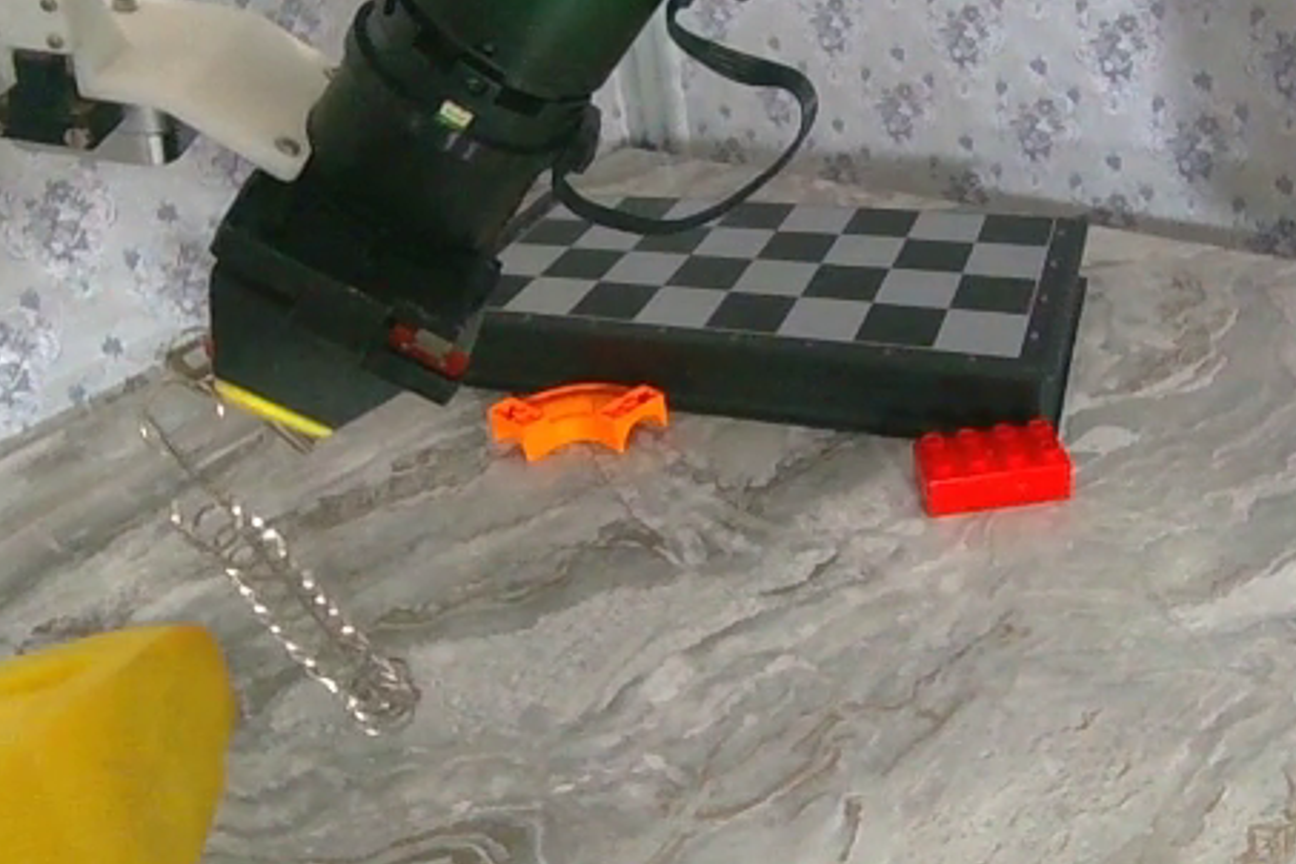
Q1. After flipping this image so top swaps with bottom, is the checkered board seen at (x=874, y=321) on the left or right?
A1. Right.

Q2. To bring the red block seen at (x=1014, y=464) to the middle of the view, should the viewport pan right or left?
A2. Right.

